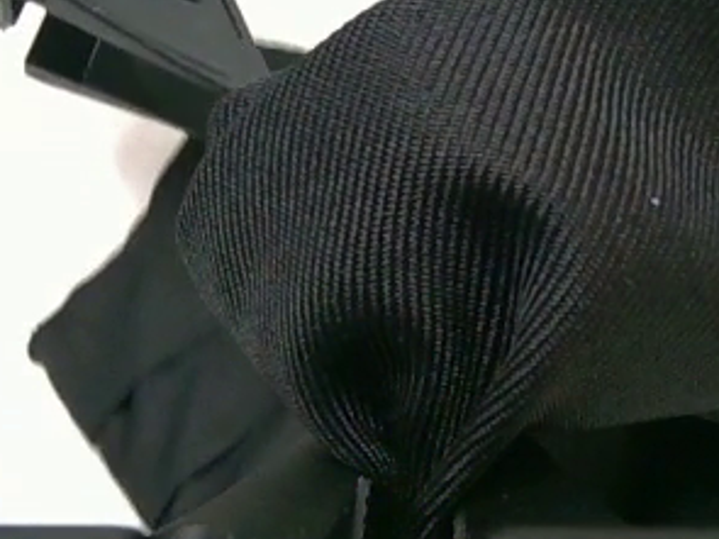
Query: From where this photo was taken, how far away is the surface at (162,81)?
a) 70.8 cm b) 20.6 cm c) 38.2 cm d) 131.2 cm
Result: c
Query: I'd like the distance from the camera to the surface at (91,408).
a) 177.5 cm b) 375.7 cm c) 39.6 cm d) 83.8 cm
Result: c
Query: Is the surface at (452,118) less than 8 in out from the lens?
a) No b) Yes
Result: b
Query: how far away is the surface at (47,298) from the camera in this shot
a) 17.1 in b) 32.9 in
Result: a
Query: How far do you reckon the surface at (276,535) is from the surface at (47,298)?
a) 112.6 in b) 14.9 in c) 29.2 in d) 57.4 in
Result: b
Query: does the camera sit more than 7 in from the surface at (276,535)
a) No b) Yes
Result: a
